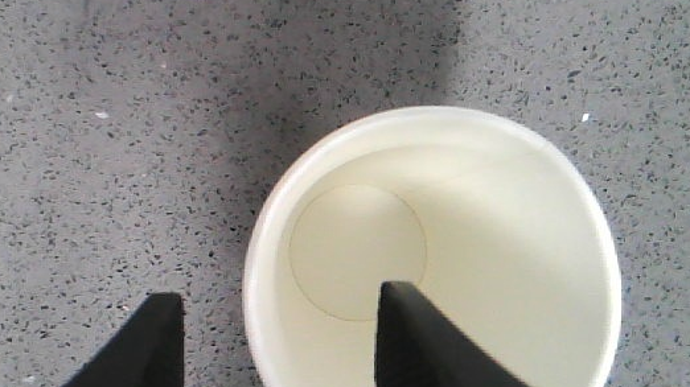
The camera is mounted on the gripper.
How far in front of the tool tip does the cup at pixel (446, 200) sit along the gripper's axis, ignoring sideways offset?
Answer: That'd be 9.3 cm.
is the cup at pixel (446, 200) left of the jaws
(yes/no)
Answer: No
